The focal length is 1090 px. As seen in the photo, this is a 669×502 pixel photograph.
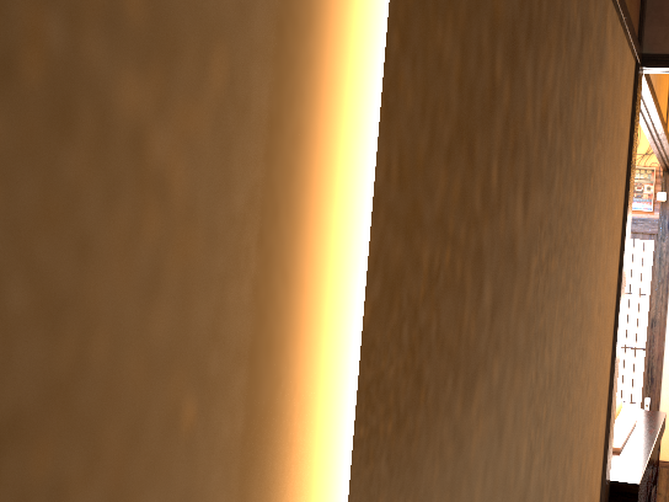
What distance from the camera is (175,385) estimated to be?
0.82 m

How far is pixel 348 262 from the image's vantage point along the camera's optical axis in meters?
1.21

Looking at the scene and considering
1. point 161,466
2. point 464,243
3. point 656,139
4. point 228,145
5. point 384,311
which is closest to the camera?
point 161,466

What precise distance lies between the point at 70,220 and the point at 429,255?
66 centimetres

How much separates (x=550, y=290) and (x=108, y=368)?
1.60 m

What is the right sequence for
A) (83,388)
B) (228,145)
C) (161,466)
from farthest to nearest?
(228,145)
(161,466)
(83,388)

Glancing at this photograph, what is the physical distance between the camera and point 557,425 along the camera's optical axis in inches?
97.9

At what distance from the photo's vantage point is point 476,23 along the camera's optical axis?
1409 mm

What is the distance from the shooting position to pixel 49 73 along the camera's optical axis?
0.64 meters

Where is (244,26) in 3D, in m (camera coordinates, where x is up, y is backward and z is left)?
(0.18, -0.89, 0.07)

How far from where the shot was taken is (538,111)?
190 centimetres

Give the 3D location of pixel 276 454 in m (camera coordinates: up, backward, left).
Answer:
(-0.19, -1.04, 0.05)

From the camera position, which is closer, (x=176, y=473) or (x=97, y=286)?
(x=97, y=286)

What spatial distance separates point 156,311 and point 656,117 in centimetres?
449

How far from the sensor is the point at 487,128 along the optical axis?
152 cm

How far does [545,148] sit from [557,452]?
0.85 m

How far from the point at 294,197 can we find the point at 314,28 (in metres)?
0.16

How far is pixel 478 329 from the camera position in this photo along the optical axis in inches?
62.0

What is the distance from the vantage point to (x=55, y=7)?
2.09ft

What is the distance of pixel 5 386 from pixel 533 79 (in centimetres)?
137

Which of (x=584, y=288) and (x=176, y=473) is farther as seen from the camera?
(x=584, y=288)

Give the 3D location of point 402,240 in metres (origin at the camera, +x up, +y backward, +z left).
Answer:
(0.01, -1.16, -0.07)

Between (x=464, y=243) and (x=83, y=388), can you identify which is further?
(x=464, y=243)
